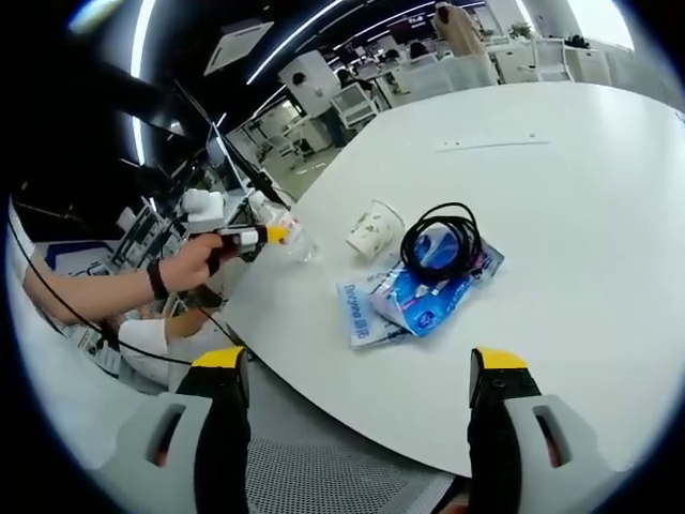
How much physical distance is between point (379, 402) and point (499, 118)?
2.323 feet

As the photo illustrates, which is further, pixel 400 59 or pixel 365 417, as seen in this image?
pixel 400 59

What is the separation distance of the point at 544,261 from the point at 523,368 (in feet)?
0.67

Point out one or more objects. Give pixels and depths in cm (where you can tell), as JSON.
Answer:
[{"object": "cable", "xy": [442, 242]}, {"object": "cup", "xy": [373, 228], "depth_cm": 34.1}]

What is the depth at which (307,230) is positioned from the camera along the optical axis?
567mm

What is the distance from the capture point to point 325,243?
18.89 inches

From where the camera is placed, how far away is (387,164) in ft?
1.91

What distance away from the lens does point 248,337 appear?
16.13 inches

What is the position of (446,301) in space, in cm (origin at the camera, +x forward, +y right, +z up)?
(23.5, 10.6, -5.7)

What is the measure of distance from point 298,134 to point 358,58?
6.606 feet

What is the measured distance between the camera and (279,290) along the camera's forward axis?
1.506 ft

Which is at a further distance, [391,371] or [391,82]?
[391,82]

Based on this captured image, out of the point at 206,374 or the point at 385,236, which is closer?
the point at 206,374

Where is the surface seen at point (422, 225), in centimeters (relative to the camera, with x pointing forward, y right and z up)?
(30.3, 9.6, 3.5)

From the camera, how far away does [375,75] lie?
9.079 feet

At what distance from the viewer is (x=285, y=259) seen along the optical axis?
1.748 feet

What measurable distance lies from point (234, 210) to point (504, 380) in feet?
2.21

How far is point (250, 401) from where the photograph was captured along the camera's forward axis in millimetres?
298
